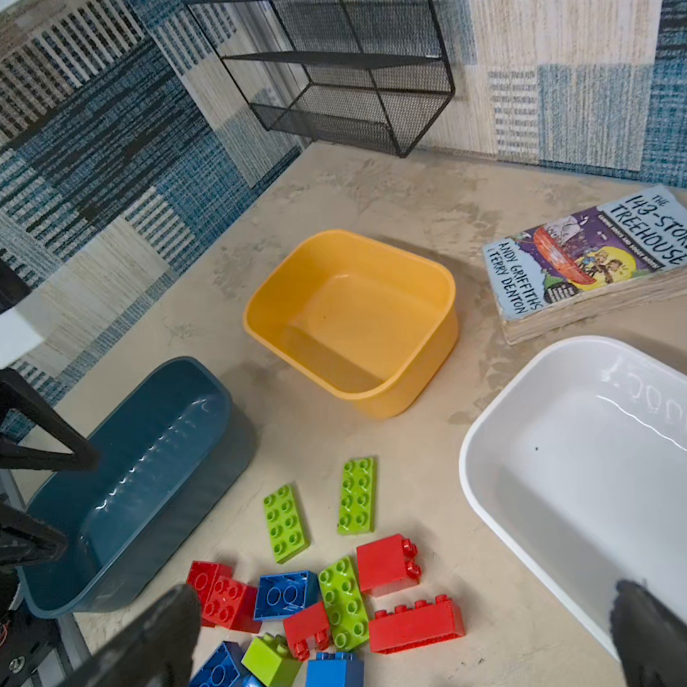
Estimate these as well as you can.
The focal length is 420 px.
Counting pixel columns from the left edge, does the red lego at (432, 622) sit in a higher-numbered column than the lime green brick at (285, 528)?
Yes
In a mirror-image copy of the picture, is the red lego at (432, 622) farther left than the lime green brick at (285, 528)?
Yes
